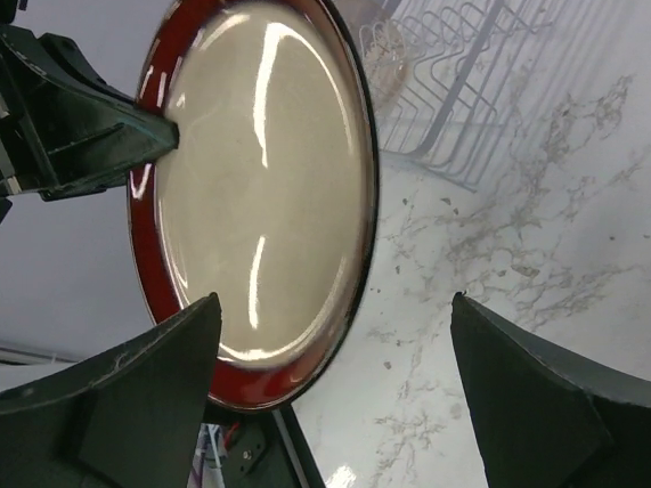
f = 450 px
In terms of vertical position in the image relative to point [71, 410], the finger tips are further up.
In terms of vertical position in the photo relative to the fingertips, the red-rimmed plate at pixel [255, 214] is further up.
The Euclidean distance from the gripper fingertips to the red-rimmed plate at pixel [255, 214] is 7.9 cm.
